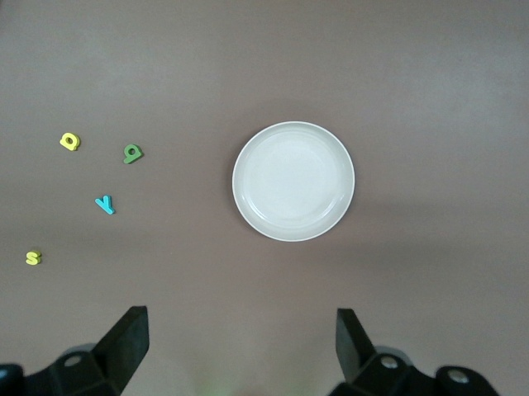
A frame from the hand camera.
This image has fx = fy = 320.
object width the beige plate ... 200 mm.
